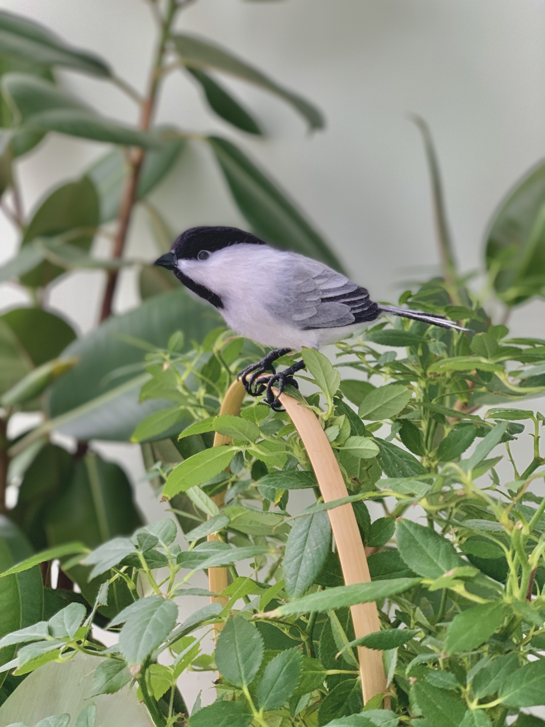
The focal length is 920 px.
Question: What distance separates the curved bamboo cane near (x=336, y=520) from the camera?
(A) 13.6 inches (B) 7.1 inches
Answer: (A)

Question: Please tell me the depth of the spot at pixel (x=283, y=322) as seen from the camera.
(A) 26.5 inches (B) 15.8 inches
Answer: (B)

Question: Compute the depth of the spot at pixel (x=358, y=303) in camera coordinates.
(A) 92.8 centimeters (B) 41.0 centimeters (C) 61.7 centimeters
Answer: (B)

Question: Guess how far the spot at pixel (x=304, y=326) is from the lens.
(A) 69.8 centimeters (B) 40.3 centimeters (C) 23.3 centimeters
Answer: (B)

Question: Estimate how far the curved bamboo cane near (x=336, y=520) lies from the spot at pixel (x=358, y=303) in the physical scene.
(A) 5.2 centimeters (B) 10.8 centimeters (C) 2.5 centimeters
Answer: (B)

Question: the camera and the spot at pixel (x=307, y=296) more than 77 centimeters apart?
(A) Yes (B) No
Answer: (B)

